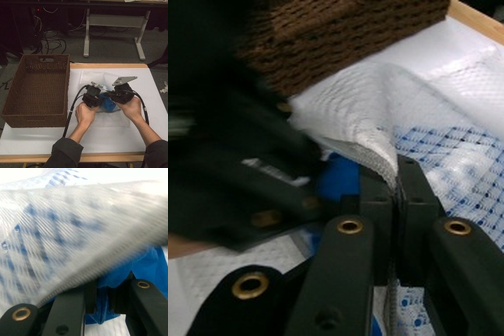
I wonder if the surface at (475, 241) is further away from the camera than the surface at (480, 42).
No

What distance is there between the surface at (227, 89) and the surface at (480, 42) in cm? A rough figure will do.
32

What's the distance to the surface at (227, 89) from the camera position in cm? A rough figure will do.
11

